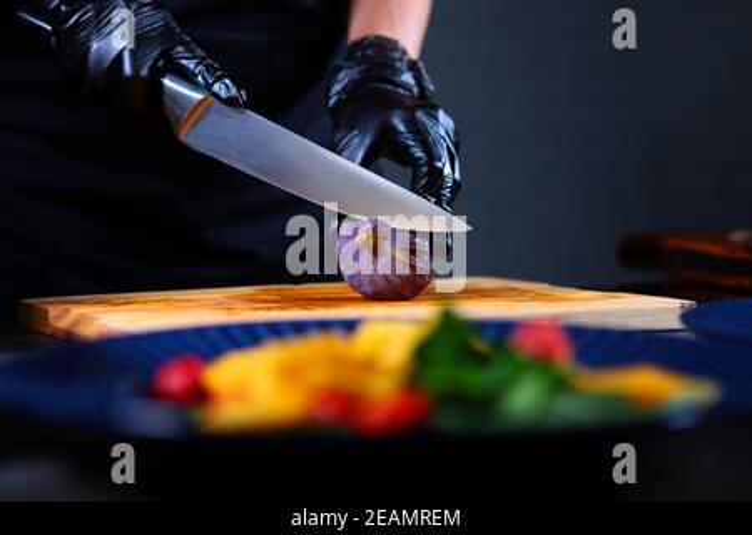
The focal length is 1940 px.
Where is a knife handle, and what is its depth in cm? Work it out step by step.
Position in the image: (172, 86)
Opposite edges: (17, 12), (201, 114)
Size in pixels = √((201 - 17)² + (114 - 12)²) = 210 px
Actual size ≈ 12.5 cm
Depth = focal length · actual size / size in pixels = 1940 · 12.5 / 210 = 115.5 cm
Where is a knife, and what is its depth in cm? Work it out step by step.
Position in the image: (293, 161)
Opposite edges: (19, 14), (463, 231)
Size in pixels = √((463 - 19)² + (231 - 14)²) = 494 px
Actual size ≈ 29.9 cm
Depth = focal length · actual size / size in pixels = 1940 · 29.9 / 494 = 117.4 cm
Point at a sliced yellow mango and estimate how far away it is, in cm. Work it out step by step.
Position in the image: (642, 385)
Opposite edges: (572, 378), (714, 392)
Size in pixels = √((714 - 572)² + (392 - 378)²) = 143 px
Actual size ≈ 5.6 cm
Depth = focal length · actual size / size in pixels = 1940 · 5.6 / 143 = 76.0 cm
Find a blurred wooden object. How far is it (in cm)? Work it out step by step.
Position in the image: (341, 303)
Opposite edges: (20, 313), (692, 303)
Size in pixels = √((692 - 20)² + (313 - 303)²) = 672 px
Actual size ≈ 40.3 cm
Depth = focal length · actual size / size in pixels = 1940 · 40.3 / 672 = 116.3 cm
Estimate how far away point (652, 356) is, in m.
0.85
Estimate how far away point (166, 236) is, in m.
1.37
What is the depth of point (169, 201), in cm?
135.9
